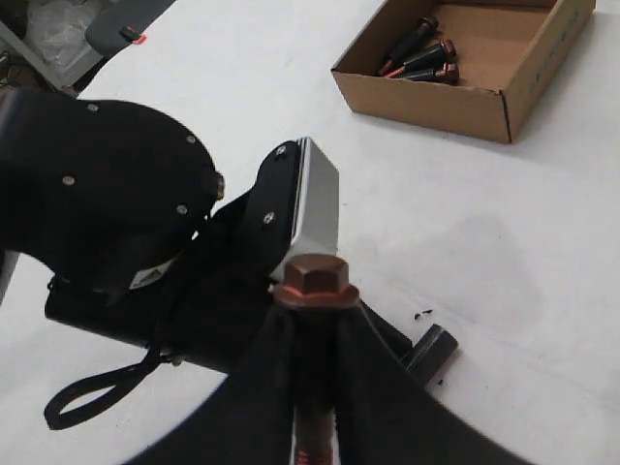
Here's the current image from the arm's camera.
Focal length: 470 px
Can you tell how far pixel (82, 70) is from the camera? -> 207.7 centimeters
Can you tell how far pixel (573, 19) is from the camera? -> 32.6 centimeters
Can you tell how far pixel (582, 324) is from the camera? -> 24.4 centimeters
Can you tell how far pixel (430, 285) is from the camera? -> 28.9 centimeters
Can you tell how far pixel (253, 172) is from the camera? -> 42.7 centimeters
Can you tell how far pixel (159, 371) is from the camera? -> 34.1 centimeters
